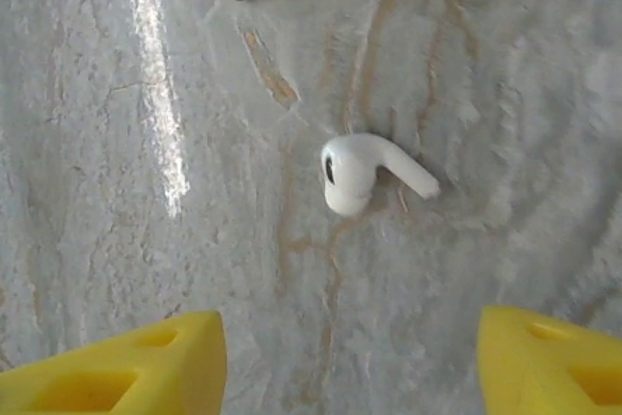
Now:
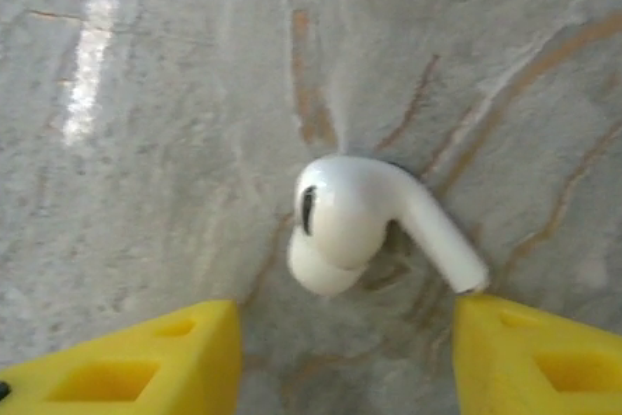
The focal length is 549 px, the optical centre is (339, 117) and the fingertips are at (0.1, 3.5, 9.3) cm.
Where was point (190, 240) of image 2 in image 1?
[240, 183]
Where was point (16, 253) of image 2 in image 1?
[151, 229]
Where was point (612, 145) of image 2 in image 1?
[444, 34]
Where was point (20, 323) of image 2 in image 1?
[167, 271]
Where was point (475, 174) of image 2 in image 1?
[377, 81]
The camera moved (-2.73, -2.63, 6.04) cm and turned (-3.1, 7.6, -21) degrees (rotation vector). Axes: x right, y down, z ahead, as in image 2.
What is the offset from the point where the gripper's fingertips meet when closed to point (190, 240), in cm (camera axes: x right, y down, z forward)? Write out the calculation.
Match in image 1: (240, 183)
Lens distortion: small
Corrected for the turn = (240, 183) rotated by (3.1, -7.6, 21) degrees = (152, 101)
Disparity in y = 101 - 240 = -139 px
Pixels from centre = 101 - 117 = -16 px
Depth = (focal length × move down - pixels from centre × move ahead) / disparity = (549 × (-2.63) - (-16) × 6.04) / (-139) = (-1443.87 - (-96.64)) / (-139) = -1347.23 / (-139) = 9.7 cm
Right of the camera = (x - centre x) × depth / focal length = (190 - 339) × 9.7 / 549 = -2.6 cm
Down from the camera = (y - centre y) × depth / focal length = (240 - 117) × 9.7 / 549 = 2.2 cm
Offset = (right, down, depth) - fingertips = (-2.6, 2.2, 9.7) - (0.1, 3.5, 9.3) = (-2.7, -1.3, 0.4) cm
Would the fingertips close on that exact spot? maybe
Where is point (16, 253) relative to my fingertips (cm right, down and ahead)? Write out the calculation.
Match in image 1: (151, 229)
Lens distortion: small
Corrected for the turn = (151, 229) rotated by (3.1, -7.6, 21) degrees = (44, 113)
Disparity in y = 113 - 253 = -140 px
Pixels from centre = 113 - 117 = -4 px
Depth = (focal length × move down - pixels from centre × move ahead) / disparity = (549 × (-2.63) - (-4) × 6.04) / (-140) = (-1443.87 - (-24.16)) / (-140) = -1419.71 / (-140) = 10.1 cm
Right of the camera = (x - centre x) × depth / focal length = (16 - 339) × 10.1 / 549 = -5.9 cm
Down from the camera = (y - centre y) × depth / focal length = (253 - 117) × 10.1 / 549 = 2.5 cm
Offset = (right, down, depth) - fingertips = (-5.9, 2.5, 10.1) - (0.1, 3.5, 9.3) = (-6.0, -1.0, 0.8) cm
Would the fingertips close on that exact spot? no
